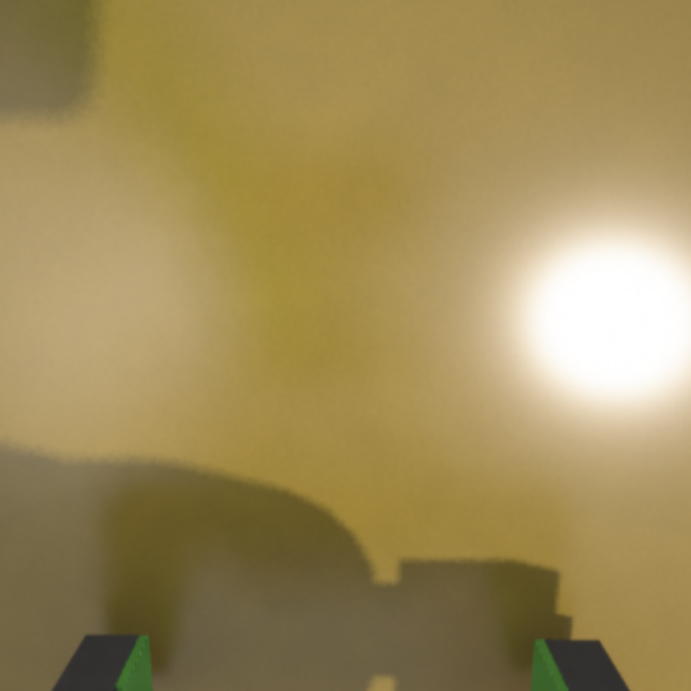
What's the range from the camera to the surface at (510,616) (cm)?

around 13.7 centimetres

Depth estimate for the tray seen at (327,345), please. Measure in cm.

around 12.6 centimetres

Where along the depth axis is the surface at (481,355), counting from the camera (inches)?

around 5.0 inches

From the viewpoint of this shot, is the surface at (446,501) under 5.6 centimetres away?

no

